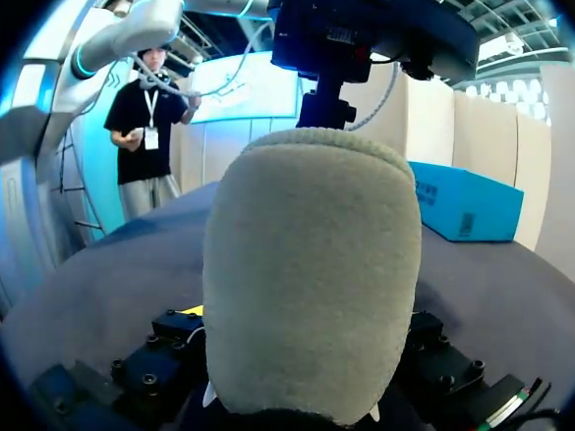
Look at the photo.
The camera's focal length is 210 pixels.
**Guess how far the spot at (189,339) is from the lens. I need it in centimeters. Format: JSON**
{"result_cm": 6.2}

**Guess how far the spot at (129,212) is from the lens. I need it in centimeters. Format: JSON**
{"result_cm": 89.2}

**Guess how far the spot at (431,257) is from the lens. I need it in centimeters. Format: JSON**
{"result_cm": 24.8}

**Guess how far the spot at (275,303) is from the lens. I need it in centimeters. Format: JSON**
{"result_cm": 4.2}

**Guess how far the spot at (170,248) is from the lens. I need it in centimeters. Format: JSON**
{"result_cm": 25.0}

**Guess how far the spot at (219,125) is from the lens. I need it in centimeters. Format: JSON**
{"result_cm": 170.2}

